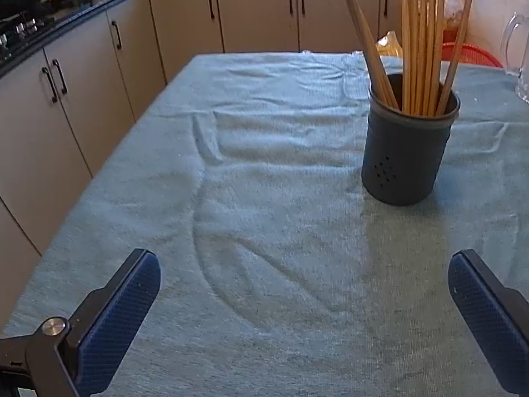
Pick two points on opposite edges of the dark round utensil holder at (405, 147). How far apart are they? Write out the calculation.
Real span ≈ 7.1 cm
Edges: (365, 142), (444, 150)
Span in the image = √((444 − 365)² + (150 − 142)²) = 79 px
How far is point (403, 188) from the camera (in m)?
0.303
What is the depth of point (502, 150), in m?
0.381
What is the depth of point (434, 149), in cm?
27.8
